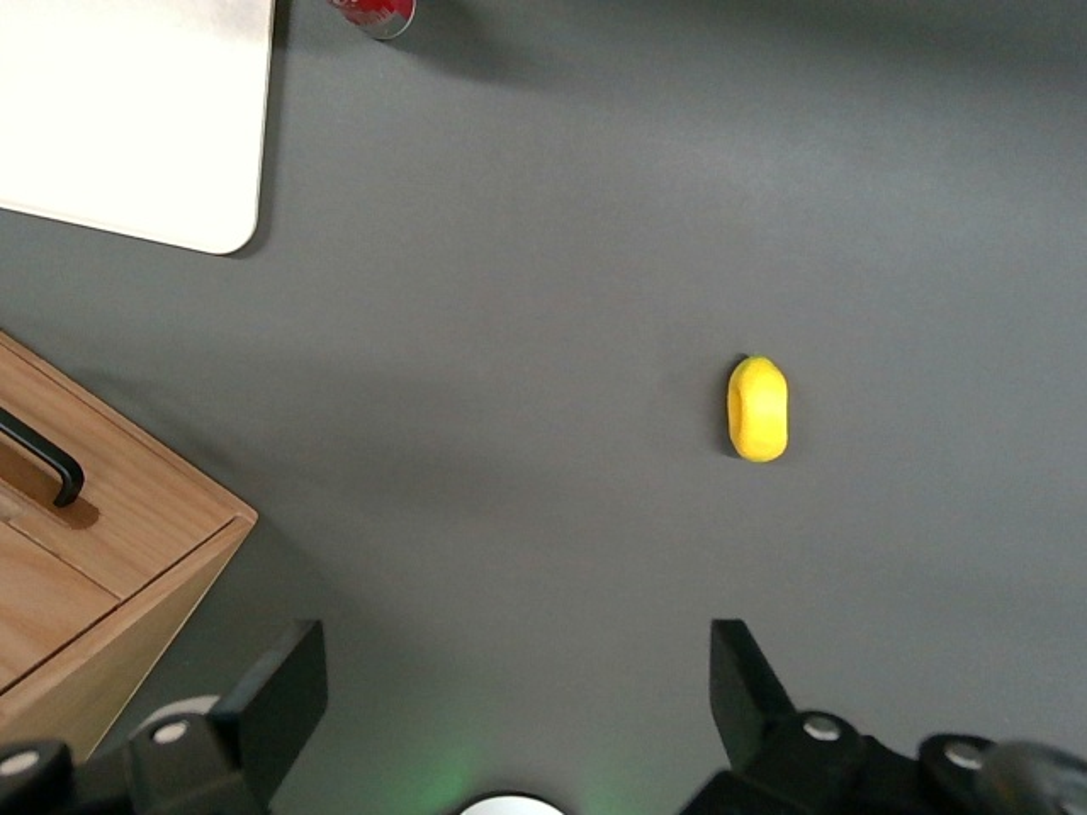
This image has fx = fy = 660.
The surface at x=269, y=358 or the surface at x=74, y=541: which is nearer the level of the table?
The surface at x=269, y=358.
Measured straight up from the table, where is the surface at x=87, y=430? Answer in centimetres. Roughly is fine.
5 cm.
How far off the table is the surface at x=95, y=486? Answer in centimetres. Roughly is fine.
9 cm.
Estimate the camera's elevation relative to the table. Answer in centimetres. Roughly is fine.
53 cm.
